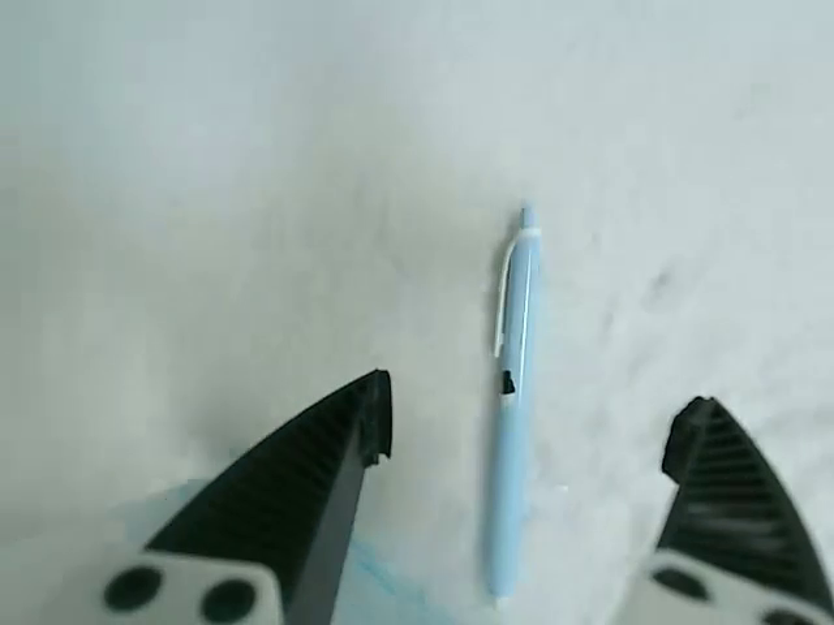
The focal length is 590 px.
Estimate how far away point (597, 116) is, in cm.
25.6
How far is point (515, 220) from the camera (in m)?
0.257
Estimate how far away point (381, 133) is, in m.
0.283
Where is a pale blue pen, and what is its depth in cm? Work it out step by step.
Position in the image: (511, 431)
Opposite edges: (497, 598), (524, 206)
Apparent span = sqrt((524 - 497)^2 + (598 - 206)^2) = 393 px
Real span: about 15.9 cm
Distance = focal length * real span / apparent span = 590 * 15.9 / 393 = 23.9 cm
